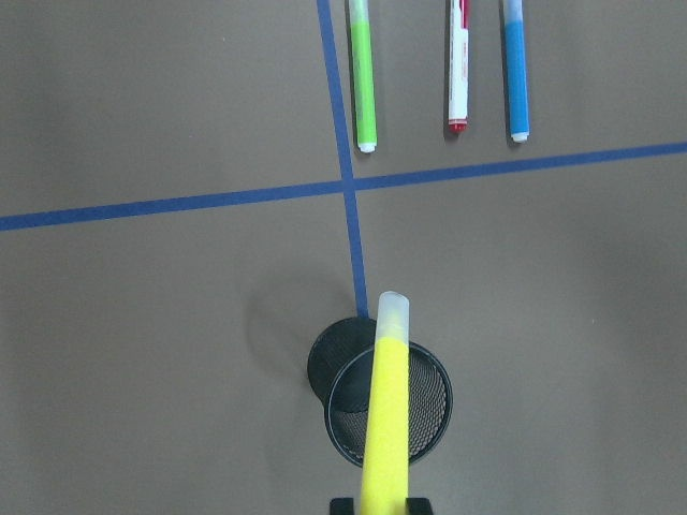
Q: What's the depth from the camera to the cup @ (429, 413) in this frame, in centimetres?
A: About 36.5 centimetres.
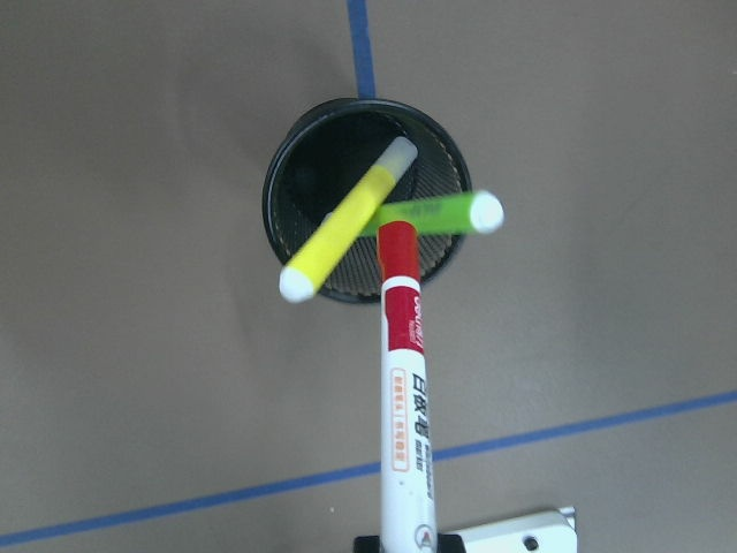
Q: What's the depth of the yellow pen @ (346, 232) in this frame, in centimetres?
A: About 23.1 centimetres.
